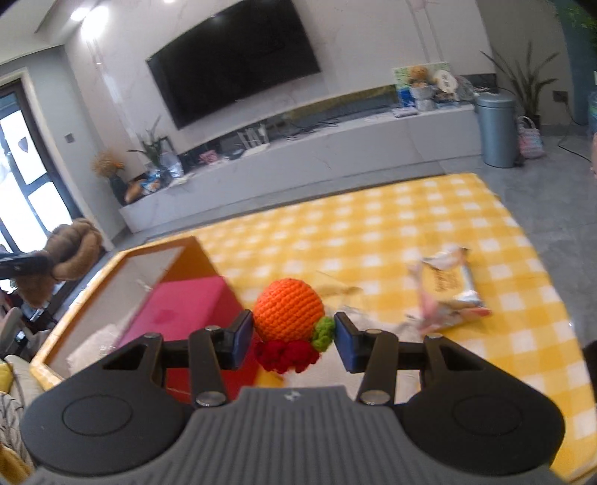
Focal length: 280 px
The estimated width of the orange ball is 34 mm.
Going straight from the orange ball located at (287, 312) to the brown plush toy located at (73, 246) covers 259 mm.
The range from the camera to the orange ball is 126 mm.
